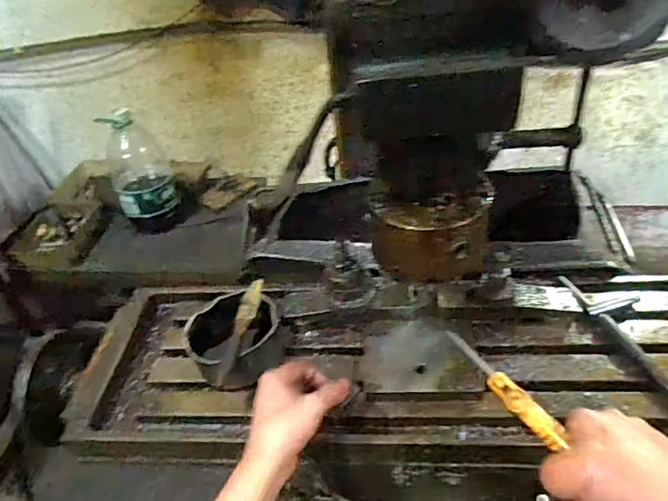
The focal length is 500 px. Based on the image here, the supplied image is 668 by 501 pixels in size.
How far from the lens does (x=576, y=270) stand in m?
0.660

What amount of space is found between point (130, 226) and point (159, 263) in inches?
6.19

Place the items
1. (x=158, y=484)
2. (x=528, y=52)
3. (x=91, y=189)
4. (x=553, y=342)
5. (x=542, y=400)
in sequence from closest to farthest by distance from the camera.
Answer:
(x=528, y=52) → (x=542, y=400) → (x=553, y=342) → (x=158, y=484) → (x=91, y=189)

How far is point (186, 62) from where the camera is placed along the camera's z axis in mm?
1646

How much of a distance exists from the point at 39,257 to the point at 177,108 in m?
0.669

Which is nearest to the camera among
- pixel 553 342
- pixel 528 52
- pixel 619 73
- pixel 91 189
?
pixel 528 52

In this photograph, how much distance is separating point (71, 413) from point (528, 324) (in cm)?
55.8

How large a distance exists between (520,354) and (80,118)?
1.776 metres

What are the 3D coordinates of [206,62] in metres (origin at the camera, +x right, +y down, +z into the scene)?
(-0.421, -0.619, 1.647)

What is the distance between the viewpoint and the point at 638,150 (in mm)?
1689

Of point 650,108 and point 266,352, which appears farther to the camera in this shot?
point 650,108

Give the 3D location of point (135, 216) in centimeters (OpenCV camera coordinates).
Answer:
(-61.1, -10.5, 153.3)

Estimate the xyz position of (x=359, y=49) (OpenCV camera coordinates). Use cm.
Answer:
(1.8, -14.4, 35.9)

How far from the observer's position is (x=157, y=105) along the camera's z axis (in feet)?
5.662

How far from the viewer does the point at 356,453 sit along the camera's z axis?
54.9 centimetres

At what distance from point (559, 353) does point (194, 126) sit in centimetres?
153.0

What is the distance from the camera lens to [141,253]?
1.546m

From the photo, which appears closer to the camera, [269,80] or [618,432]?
[618,432]

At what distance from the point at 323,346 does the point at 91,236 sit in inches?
47.76

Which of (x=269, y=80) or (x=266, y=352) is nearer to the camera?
(x=266, y=352)

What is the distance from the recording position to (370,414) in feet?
1.804

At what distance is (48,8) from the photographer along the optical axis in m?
1.611

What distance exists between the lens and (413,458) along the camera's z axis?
1.770ft
